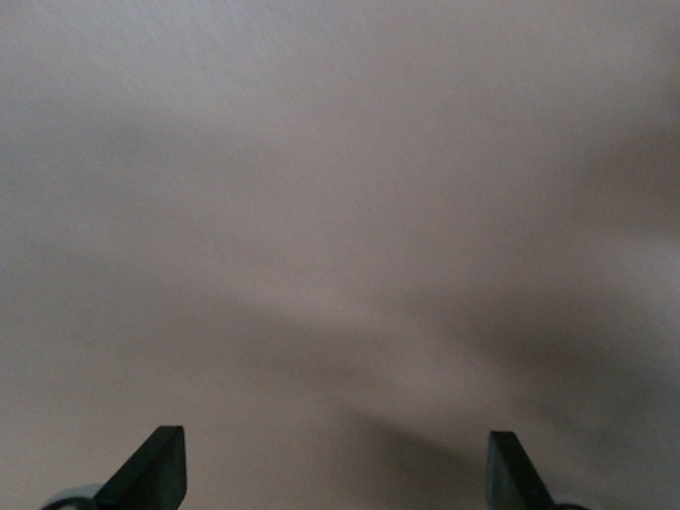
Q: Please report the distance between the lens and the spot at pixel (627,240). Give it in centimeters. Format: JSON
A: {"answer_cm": 21.4}
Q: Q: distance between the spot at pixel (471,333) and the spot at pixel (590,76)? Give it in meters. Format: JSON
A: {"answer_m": 0.119}
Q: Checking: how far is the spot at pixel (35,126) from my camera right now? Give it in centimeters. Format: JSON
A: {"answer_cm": 23.3}
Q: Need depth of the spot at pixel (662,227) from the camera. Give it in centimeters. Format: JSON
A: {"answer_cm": 21.2}
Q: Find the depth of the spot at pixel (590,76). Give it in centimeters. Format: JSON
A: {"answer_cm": 20.6}
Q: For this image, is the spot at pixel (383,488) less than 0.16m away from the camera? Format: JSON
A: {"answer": false}
